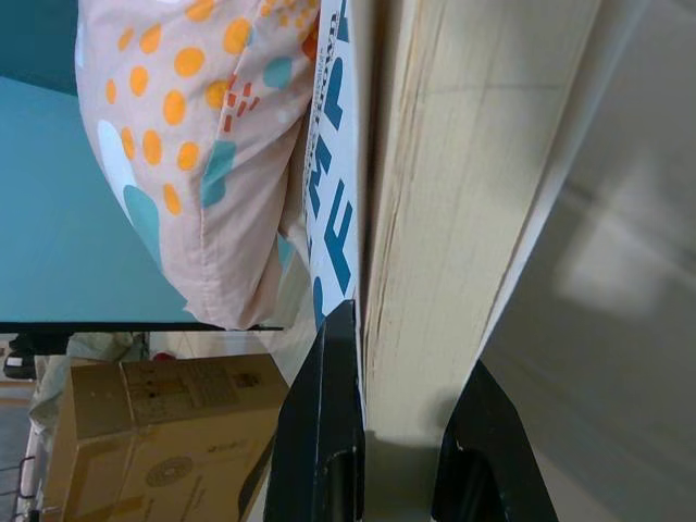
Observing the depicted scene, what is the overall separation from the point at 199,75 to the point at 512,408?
0.885 ft

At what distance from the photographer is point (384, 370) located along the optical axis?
0.213ft

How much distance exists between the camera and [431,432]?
2.70 inches

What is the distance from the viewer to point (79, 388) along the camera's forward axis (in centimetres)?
86.1

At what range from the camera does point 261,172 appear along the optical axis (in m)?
0.329

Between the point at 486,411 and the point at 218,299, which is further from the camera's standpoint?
the point at 218,299

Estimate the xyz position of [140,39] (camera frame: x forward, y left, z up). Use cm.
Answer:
(27.7, 13.1, 13.7)

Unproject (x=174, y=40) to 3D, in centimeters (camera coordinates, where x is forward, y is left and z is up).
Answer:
(26.7, 10.6, 13.1)

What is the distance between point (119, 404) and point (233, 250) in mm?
684

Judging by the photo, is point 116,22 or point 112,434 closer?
point 116,22

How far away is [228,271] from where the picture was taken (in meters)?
0.346

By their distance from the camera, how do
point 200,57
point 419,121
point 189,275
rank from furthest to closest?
1. point 189,275
2. point 200,57
3. point 419,121

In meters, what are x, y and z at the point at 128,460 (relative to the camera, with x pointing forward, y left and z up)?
(0.819, 0.408, -0.375)

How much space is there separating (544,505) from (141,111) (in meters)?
0.314

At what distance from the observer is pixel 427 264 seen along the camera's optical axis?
61 millimetres

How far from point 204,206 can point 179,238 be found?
0.035 metres

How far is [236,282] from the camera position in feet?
1.170

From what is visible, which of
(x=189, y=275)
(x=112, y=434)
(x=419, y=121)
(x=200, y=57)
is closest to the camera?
(x=419, y=121)

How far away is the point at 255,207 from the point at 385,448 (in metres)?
0.291

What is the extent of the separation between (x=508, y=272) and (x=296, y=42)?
0.256 metres

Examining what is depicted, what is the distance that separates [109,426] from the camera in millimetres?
809

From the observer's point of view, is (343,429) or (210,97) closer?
(343,429)

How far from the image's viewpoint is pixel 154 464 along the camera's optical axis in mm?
854
